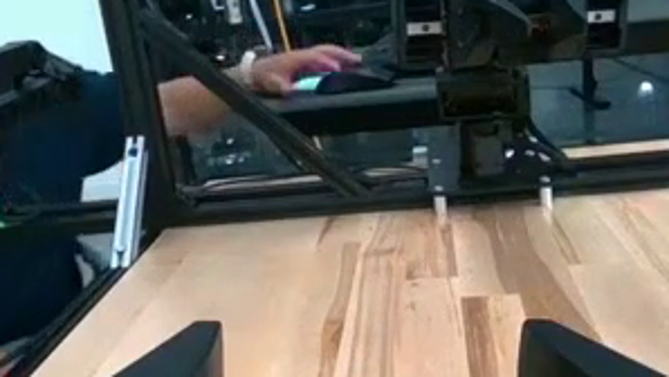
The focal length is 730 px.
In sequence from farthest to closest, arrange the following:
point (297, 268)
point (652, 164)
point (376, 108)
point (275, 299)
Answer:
point (376, 108), point (652, 164), point (297, 268), point (275, 299)

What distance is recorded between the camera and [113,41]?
2.460ft

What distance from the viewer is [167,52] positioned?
2.482 feet

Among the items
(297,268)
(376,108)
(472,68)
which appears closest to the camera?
(297,268)

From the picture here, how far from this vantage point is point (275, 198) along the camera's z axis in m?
0.805

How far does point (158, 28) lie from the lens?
0.749 meters

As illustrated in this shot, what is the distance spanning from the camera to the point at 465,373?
1.510 ft

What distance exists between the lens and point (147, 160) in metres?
0.765

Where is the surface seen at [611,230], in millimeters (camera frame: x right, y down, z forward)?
(249, 38, 661)

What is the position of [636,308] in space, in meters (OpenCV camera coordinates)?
(0.214, 0.086, 0.517)

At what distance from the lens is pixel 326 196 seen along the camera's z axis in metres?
0.791

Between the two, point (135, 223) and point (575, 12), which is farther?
point (135, 223)

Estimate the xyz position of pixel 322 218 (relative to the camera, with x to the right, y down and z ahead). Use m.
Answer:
(-0.014, 0.033, 0.776)

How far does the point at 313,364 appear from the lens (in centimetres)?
49.3

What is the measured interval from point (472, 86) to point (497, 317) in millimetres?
281

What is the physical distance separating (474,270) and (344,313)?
12.2 cm

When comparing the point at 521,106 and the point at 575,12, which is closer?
the point at 575,12

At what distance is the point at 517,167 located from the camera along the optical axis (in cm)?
76.8

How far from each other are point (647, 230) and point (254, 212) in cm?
39.1

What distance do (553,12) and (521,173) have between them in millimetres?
190

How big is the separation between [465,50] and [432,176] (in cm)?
15.9

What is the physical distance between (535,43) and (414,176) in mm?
228

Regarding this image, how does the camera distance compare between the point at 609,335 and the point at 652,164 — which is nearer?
the point at 609,335
